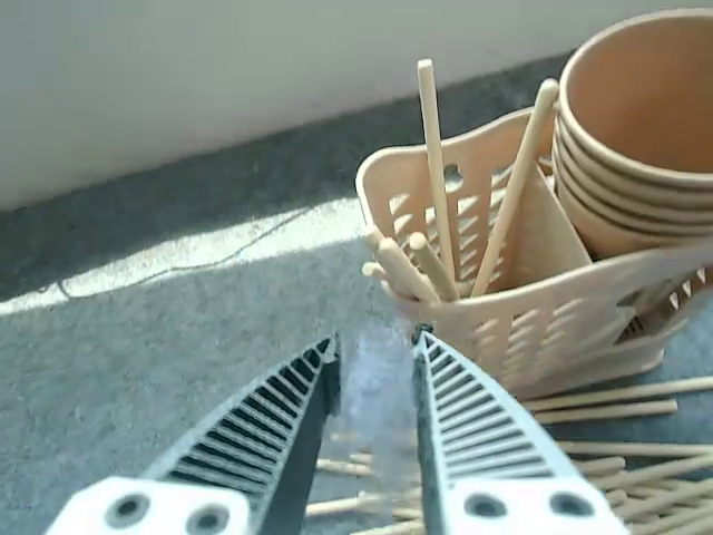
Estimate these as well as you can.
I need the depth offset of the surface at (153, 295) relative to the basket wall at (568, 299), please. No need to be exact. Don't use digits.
Eight inches

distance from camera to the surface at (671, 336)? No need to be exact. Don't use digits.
Ten inches

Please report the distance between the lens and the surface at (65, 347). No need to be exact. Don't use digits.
Fifteen inches

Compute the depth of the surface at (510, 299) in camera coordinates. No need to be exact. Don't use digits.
Seven inches

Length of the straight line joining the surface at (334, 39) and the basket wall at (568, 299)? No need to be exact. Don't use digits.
Twelve inches

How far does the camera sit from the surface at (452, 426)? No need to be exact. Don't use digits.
Four inches

